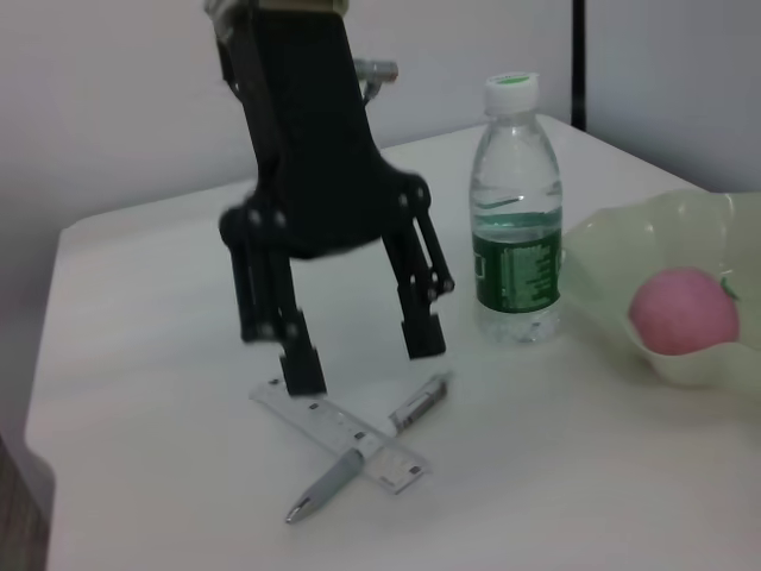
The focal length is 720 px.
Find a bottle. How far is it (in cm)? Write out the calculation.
Position in the image: (516, 189)
Edge pixels: (516, 74), (516, 340)
Size in the image = 340 - 74 = 266 px
Physical size: about 17.5 cm
Depth = focal length * physical size / size in the image = 720 * 17.5 / 266 = 47.4 cm
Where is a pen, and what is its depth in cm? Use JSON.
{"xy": [350, 464], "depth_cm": 40.8}
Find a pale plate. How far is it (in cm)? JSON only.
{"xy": [683, 228], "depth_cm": 53.6}
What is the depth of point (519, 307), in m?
0.477
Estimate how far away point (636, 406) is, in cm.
43.0
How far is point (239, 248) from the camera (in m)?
0.303
